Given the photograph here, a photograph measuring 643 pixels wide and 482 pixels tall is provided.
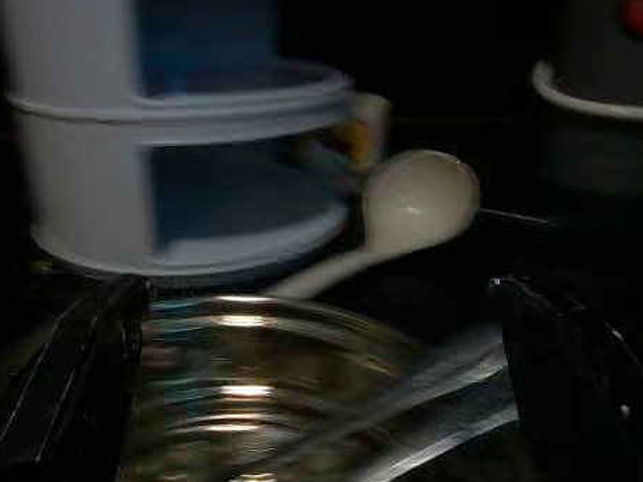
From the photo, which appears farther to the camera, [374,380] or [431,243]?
[431,243]

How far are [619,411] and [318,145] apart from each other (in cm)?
44.5

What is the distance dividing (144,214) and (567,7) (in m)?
0.412

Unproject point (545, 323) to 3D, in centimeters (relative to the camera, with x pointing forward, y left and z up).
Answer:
(9.1, -3.4, -1.3)

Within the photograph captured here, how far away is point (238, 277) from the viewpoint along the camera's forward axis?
36.4 cm

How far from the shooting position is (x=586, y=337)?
0.084 meters

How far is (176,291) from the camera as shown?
357 mm

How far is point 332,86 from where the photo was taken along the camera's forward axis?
392mm

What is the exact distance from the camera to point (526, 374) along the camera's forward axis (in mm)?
97

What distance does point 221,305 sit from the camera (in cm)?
23.5

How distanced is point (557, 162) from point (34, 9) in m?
0.457

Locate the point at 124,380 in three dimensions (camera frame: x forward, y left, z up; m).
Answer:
(0.091, 0.032, -0.022)

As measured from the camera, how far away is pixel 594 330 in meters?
0.085

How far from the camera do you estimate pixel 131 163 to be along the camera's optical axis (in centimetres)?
32.4

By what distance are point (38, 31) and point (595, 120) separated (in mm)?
449

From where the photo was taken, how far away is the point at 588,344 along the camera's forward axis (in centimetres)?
8.2

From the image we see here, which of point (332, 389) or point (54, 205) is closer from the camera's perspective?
point (332, 389)

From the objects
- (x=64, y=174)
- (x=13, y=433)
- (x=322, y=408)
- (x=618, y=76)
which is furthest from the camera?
(x=618, y=76)

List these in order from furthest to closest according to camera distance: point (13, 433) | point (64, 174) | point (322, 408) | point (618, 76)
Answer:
point (618, 76) → point (64, 174) → point (322, 408) → point (13, 433)

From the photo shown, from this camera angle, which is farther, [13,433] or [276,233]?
[276,233]

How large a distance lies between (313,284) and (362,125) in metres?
0.200

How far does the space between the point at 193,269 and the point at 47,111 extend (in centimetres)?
12.8

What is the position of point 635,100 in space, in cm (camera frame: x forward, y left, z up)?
(50.1, -26.4, 11.9)
